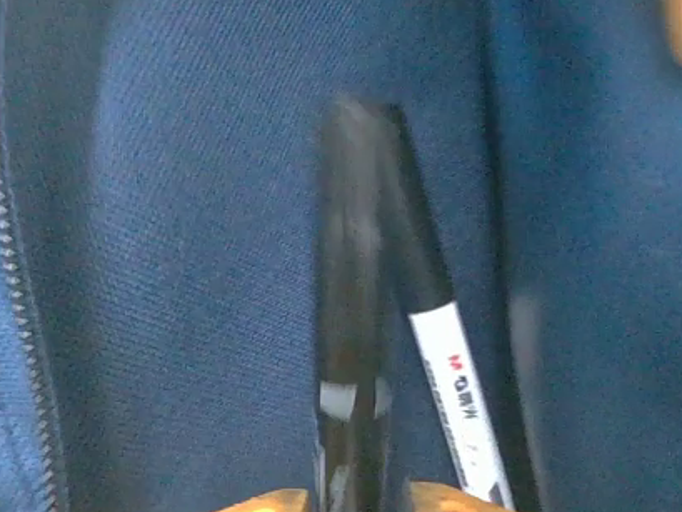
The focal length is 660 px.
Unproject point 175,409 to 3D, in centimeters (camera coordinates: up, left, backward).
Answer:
(-2.8, 3.0, -12.0)

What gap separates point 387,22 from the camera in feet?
0.47

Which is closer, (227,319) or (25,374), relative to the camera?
(25,374)

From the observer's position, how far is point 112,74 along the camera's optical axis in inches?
4.46

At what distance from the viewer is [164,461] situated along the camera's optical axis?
0.12 meters

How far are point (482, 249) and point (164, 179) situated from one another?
0.08 m

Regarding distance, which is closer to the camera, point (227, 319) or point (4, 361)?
point (4, 361)

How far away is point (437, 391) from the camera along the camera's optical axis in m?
0.14

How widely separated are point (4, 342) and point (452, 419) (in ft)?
0.29

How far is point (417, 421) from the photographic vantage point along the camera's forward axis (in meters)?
0.14

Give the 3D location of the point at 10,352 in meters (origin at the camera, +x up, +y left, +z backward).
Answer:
(-0.014, 0.049, -0.097)

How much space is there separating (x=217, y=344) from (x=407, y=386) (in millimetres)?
42

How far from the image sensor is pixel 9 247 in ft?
0.31

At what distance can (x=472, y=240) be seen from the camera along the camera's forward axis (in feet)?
0.51

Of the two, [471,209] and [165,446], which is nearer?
[165,446]

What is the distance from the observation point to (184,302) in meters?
0.12

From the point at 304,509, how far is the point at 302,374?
0.05 m
